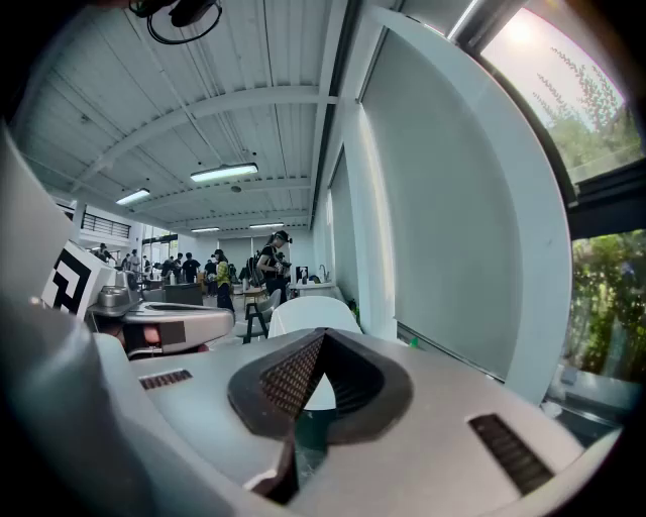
Q: Which is farther out, point (443, 254) or point (325, 206)?
A. point (325, 206) B. point (443, 254)
A: A
Q: How far does the camera sit from point (291, 163)?
A. 250 centimeters B. 1054 centimeters C. 513 centimeters
A: A
Q: Range to point (301, 165)?
A. 259 centimeters B. 467 centimeters
A: A
Q: Depth of point (277, 166) from the viewer?
A. 253 centimeters B. 473 centimeters C. 884 centimeters
A: A
Q: Can you tell me whether point (295, 227) or point (328, 176) is closer to the camera?
A. point (295, 227) B. point (328, 176)
A: B
